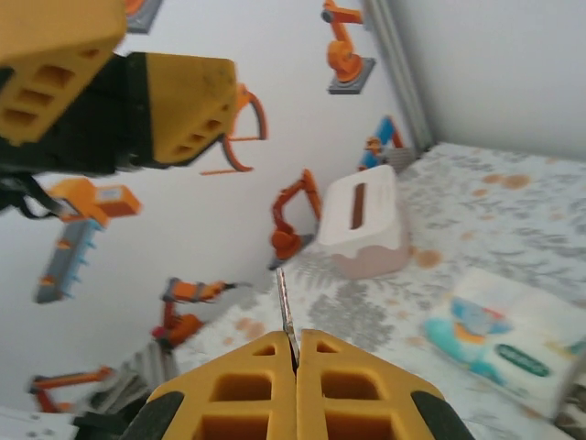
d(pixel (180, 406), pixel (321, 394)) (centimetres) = 2.4
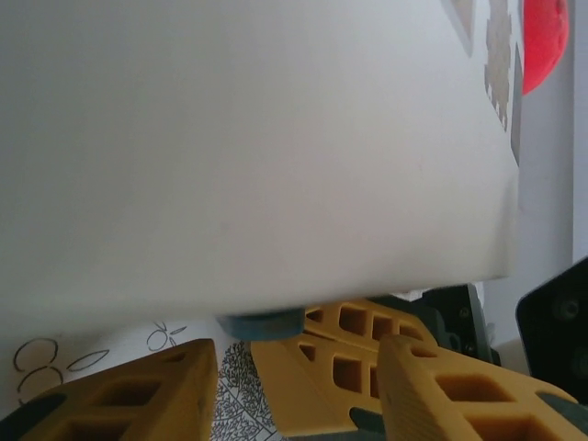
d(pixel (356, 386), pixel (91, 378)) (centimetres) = 8.0
